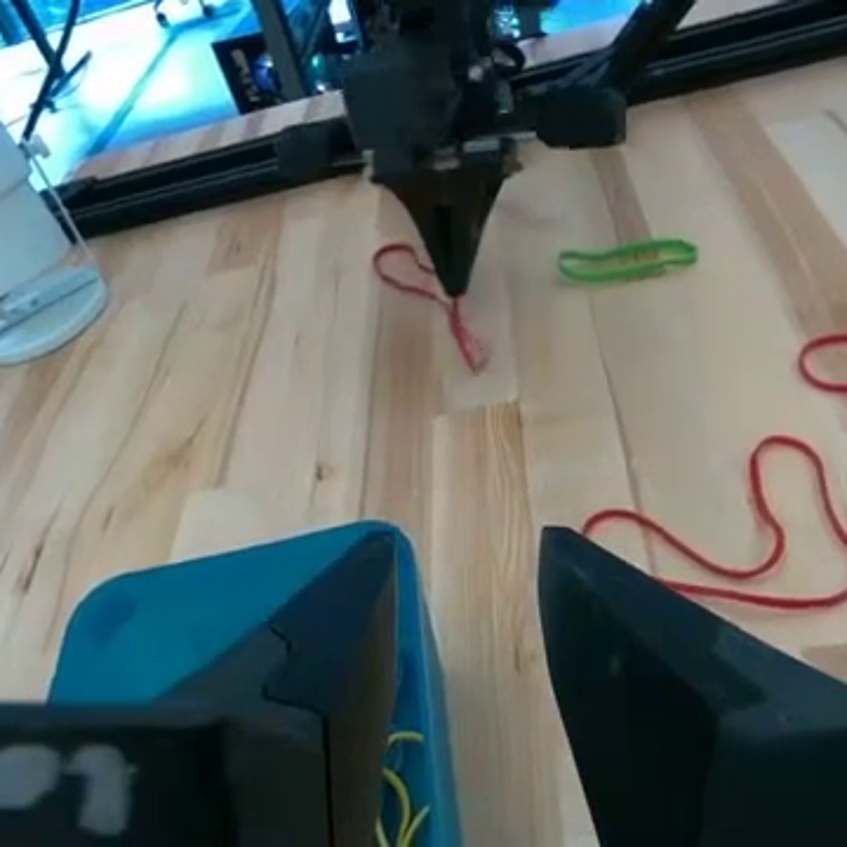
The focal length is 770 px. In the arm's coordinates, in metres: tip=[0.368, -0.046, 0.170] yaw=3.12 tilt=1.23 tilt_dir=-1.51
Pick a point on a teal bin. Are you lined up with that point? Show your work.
Teal bin: pixel (156, 622)
Spot straight below the gripper: below the image
Error right in the image ≈ -0.138 m
Error up in the image ≈ 0.102 m
Image right, in the arm's axes = (cos(yaw), sin(yaw)) = (cos(3.12), sin(3.12)) = (-1.000, 0.022)
Image up, in the arm's axes = (-sin(yaw), cos(yaw)) = (-0.022, -1.000)
Move = error right · image right + error up · image up = -0.138 · (-1.000, 0.022) + 0.102 · (-0.022, -1.000) = (0.136, -0.105) m
Target = tip + move = (0.368, -0.046) + (0.136, -0.105) = (0.504, -0.151) m
Length of the move = √(0.136² + (-0.105)²) = 0.172 m
Lined up (within 0.02 m)? 0.172 ≥ 0.02, so no
